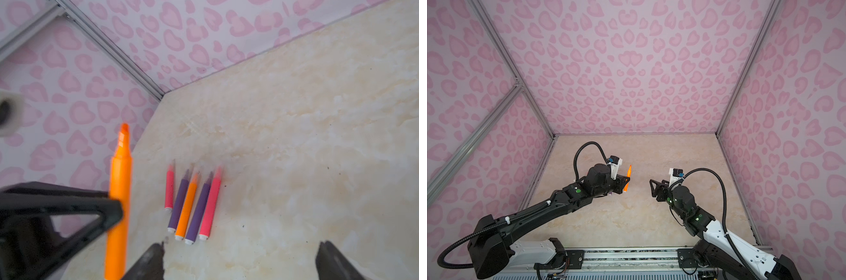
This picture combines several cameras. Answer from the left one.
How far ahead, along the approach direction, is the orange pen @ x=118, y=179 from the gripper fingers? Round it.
3 in
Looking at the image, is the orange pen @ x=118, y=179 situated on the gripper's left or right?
Left
